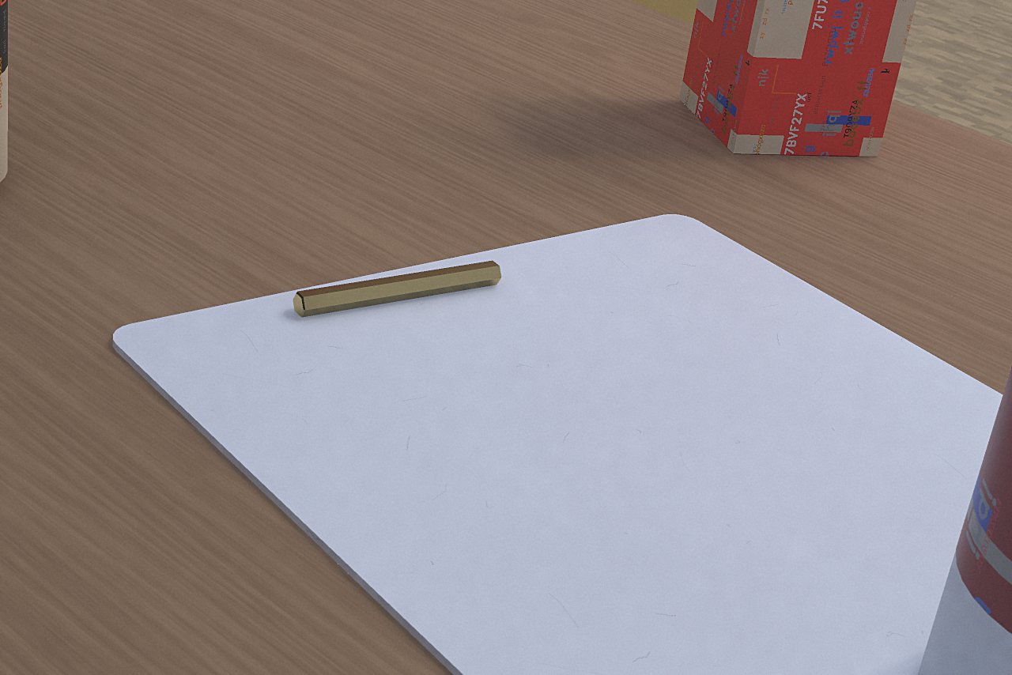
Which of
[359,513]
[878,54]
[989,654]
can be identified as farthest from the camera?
[878,54]

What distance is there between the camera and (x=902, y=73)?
401.0 centimetres

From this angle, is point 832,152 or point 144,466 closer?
point 144,466

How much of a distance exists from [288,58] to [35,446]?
0.356m

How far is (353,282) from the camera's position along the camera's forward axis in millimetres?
579

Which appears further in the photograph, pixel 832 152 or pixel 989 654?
pixel 832 152

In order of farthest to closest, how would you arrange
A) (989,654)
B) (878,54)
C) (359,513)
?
(878,54), (359,513), (989,654)

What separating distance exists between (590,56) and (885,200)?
0.191 meters

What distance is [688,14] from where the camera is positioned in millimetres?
1689

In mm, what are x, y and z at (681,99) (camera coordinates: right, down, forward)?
(84, -113, 819)

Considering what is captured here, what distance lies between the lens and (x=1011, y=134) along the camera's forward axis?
372.1 centimetres

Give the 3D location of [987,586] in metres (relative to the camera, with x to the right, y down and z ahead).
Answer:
(0.111, 0.057, 0.397)

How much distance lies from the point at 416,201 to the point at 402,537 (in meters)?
0.235

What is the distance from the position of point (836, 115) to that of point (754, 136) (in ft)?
0.130

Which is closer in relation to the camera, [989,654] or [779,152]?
[989,654]

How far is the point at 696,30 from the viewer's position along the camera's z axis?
801 millimetres

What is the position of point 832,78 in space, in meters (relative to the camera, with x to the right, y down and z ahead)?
(0.144, -0.114, 0.761)

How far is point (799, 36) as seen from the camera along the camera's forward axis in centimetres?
74.7

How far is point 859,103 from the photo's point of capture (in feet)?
2.530

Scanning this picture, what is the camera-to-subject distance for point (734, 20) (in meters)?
0.763

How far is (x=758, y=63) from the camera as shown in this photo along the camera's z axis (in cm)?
74.7

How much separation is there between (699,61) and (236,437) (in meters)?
0.379

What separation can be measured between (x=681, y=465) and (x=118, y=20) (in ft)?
1.393
